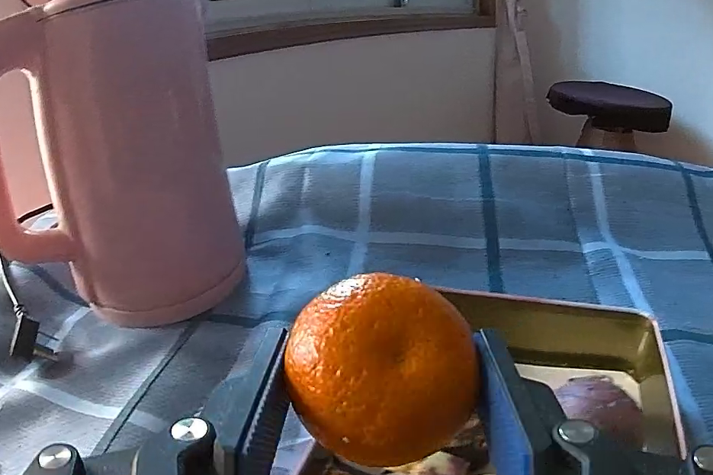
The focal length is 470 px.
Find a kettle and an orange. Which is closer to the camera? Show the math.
Kettle: at (113, 59), depth ≈ 23.3 cm
Orange: at (380, 355), depth ≈ 9.5 cm
Depths: 9.5 < 23.3
Closer: orange
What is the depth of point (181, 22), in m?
0.261
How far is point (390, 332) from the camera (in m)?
0.098
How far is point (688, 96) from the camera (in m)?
2.044
